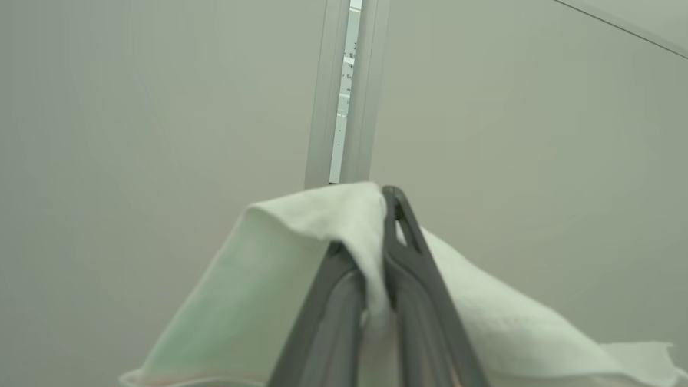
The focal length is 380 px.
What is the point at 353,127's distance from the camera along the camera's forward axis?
546 millimetres

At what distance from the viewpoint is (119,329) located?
461 millimetres

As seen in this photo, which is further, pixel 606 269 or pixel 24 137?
pixel 606 269

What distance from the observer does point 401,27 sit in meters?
0.556

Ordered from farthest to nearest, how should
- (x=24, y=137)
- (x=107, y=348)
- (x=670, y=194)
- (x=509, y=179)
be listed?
(x=670, y=194)
(x=509, y=179)
(x=107, y=348)
(x=24, y=137)

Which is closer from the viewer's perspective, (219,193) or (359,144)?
(219,193)

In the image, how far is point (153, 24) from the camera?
0.458 meters

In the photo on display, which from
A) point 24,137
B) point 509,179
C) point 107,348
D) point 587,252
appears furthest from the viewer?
point 587,252

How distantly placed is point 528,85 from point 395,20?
0.268 meters

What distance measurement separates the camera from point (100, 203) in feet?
1.457

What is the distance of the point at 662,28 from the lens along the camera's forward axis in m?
0.712

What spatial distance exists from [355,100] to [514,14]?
33.1cm

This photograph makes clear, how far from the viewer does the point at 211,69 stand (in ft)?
1.575

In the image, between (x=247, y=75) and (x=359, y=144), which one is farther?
(x=359, y=144)

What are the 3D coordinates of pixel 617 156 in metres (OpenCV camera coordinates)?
(0.539, -0.073, 0.694)

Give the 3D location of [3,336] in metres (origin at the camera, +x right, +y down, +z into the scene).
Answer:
(-0.387, 0.163, 0.434)

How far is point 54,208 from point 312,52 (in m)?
0.365

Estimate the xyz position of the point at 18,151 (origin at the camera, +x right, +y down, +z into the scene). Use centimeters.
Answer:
(-36.0, -4.6, 42.1)

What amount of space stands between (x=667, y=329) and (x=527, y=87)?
628 mm

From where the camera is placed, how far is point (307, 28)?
516 mm

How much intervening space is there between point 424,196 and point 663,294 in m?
0.622

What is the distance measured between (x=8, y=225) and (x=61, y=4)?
10.17 inches

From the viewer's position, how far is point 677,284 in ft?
2.504
